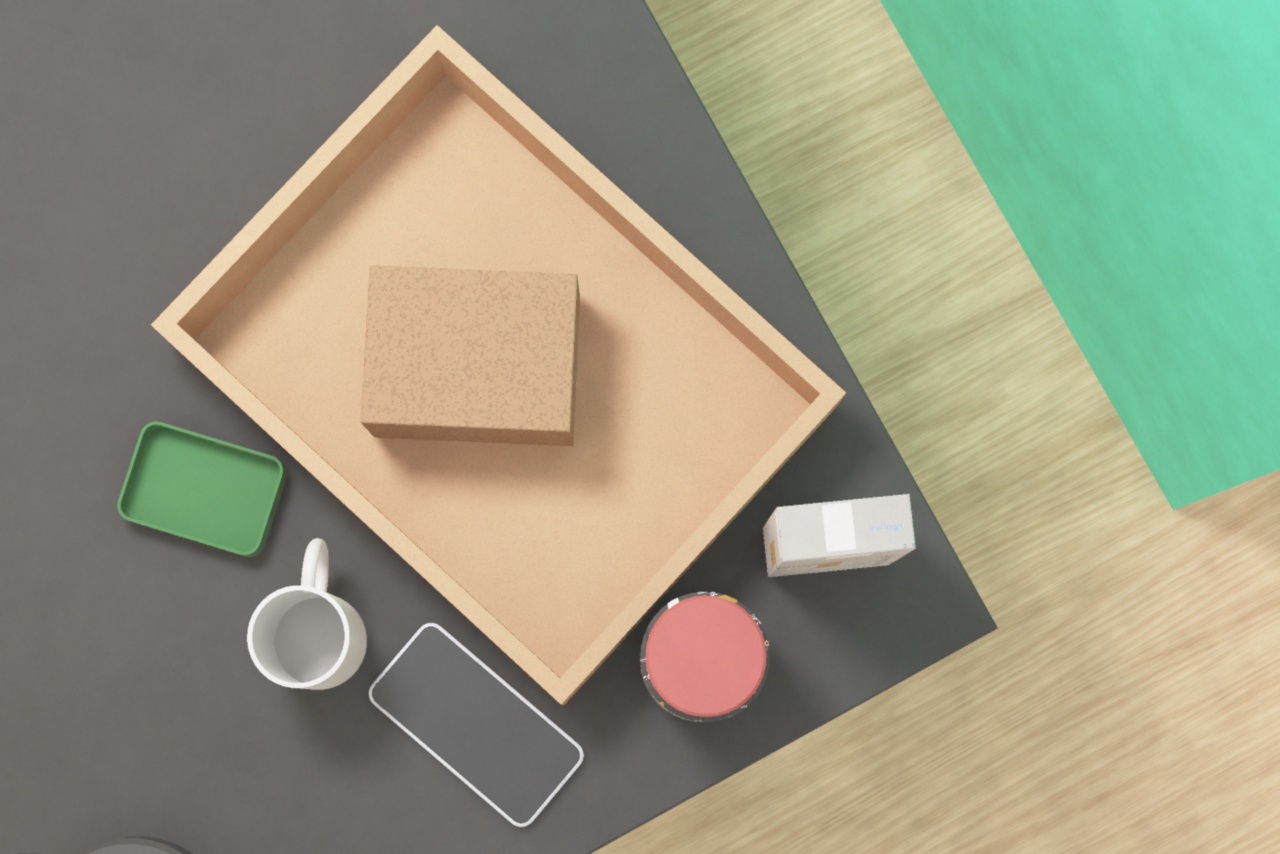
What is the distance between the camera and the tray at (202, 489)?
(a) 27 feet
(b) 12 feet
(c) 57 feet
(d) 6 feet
d
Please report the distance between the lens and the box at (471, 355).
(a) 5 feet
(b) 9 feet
a
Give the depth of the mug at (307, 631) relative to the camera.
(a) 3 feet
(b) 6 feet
b
